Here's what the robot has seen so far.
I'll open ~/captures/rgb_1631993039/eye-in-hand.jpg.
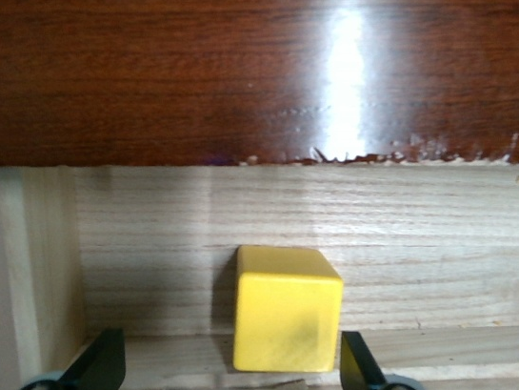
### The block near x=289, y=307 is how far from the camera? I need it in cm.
17

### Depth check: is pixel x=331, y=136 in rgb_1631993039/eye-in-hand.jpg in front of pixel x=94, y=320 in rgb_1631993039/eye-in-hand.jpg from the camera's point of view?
Yes

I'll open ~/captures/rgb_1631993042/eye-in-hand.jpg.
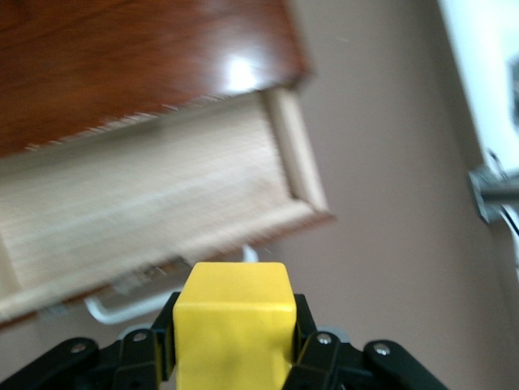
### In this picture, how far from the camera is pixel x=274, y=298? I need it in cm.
14

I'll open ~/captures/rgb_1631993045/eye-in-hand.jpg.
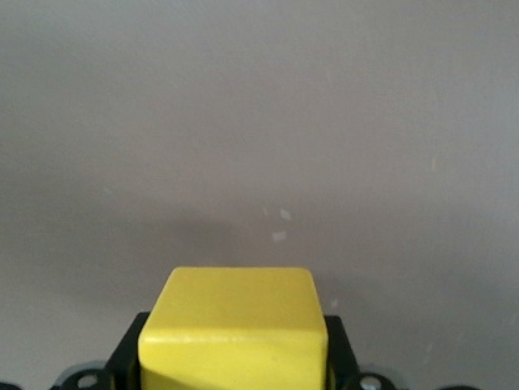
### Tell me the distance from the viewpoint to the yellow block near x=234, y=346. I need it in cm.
13

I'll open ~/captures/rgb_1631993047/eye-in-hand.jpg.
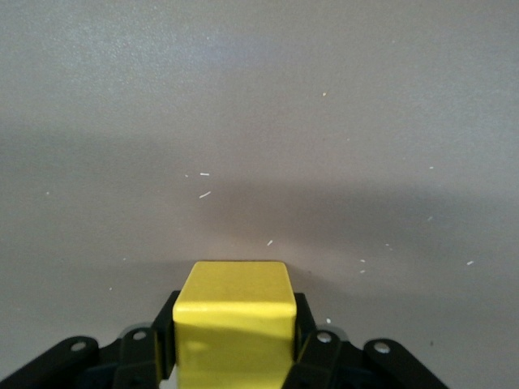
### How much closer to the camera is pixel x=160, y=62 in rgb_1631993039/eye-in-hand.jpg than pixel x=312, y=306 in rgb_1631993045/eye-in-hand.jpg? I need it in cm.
3

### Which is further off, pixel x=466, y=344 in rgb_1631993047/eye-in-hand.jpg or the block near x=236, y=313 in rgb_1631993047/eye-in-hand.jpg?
pixel x=466, y=344 in rgb_1631993047/eye-in-hand.jpg

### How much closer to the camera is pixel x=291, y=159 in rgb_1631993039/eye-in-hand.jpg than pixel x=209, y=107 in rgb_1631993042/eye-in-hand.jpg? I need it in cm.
22

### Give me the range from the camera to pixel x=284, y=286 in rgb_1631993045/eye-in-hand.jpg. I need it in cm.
16

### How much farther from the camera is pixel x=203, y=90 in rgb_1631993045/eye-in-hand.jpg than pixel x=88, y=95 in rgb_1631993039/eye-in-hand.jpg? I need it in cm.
10

